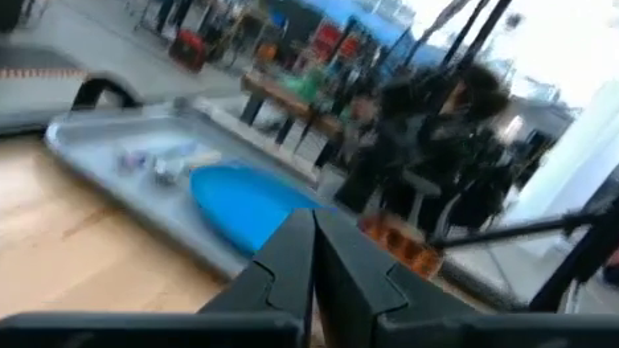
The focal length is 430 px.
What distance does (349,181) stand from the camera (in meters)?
0.77

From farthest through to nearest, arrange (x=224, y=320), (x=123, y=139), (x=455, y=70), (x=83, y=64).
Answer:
(x=83, y=64) > (x=455, y=70) > (x=123, y=139) > (x=224, y=320)

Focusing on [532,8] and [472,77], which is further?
[532,8]

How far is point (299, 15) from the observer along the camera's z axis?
5.34 meters

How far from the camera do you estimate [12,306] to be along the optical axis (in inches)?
10.71

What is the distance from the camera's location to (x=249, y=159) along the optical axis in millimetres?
748

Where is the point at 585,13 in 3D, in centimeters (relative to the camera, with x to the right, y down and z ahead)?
(286.2, -167.0, 457.2)

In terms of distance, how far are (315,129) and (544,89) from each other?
400.9 centimetres

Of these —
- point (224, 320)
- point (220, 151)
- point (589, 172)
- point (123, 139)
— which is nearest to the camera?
point (224, 320)

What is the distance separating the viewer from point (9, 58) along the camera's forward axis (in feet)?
9.13

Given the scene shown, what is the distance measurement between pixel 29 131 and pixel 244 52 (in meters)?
5.38

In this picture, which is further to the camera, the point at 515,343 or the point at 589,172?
the point at 589,172

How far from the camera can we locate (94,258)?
0.35 m

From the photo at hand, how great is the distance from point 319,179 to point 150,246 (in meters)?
0.48

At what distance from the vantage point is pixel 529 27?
475.5 cm

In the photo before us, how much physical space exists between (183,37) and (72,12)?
1323 mm

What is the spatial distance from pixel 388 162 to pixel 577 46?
5.09 meters

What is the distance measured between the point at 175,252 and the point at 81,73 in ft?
11.16

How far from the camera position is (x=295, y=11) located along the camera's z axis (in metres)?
5.33

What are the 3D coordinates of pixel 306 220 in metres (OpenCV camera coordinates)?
(-0.001, 0.010, 0.096)

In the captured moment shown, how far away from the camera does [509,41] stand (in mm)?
4863

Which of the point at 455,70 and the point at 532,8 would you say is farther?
the point at 532,8

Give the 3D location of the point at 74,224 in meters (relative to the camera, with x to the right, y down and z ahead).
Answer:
(-0.213, 0.046, 0.374)
